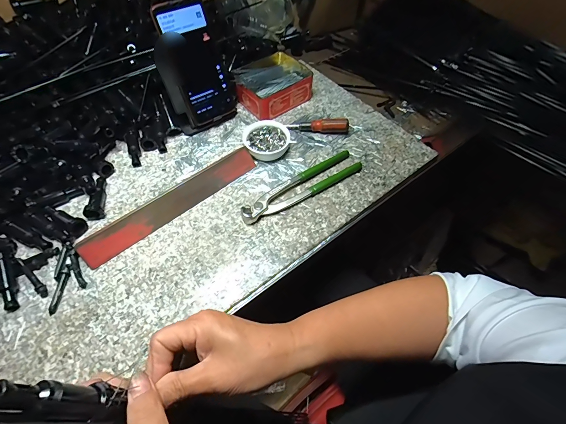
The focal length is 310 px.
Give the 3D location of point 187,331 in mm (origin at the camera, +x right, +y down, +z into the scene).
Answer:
(-75, 95, 242)

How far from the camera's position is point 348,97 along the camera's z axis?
590 mm

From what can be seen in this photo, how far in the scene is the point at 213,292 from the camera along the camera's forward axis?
0.367 metres

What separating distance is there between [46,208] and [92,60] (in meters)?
0.244

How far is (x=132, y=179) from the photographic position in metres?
0.466

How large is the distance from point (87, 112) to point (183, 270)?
0.303 m

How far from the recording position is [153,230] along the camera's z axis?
0.412 metres

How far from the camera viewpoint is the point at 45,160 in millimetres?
452

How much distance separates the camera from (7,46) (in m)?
0.484

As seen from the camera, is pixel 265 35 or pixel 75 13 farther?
pixel 265 35

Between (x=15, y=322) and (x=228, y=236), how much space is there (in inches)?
10.04

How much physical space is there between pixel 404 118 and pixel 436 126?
6.0cm

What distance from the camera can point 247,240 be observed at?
0.407 m

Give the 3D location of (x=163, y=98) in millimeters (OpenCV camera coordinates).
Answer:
(-199, -189, 511)

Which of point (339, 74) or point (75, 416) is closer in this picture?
point (75, 416)

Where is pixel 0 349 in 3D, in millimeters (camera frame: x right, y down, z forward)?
(-305, 148, 330)

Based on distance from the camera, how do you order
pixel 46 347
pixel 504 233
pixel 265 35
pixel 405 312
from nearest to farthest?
pixel 405 312 < pixel 46 347 < pixel 265 35 < pixel 504 233

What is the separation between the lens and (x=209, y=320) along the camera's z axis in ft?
0.803

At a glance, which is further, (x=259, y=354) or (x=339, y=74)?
(x=339, y=74)

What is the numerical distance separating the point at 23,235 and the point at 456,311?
0.515 meters

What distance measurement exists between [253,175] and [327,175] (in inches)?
4.53

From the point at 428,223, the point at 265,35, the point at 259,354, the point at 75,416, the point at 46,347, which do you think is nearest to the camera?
the point at 75,416

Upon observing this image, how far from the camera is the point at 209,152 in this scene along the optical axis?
49.8 cm
